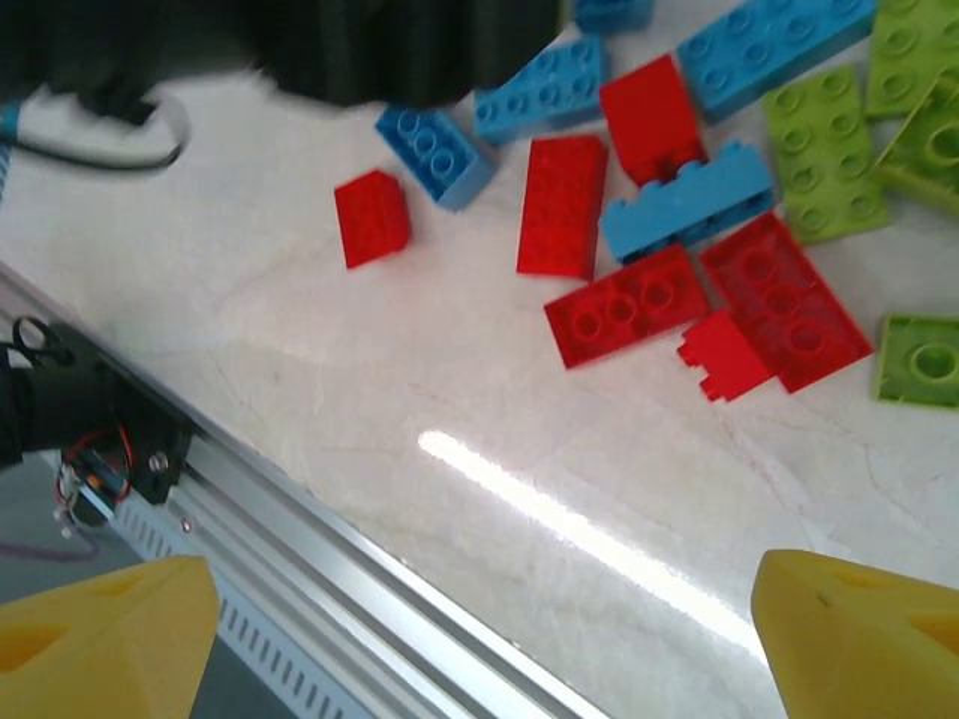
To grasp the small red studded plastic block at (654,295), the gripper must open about 3.1cm.
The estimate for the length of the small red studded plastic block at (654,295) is 6.4cm.
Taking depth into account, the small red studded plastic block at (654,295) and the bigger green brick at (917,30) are 13.0cm apart.
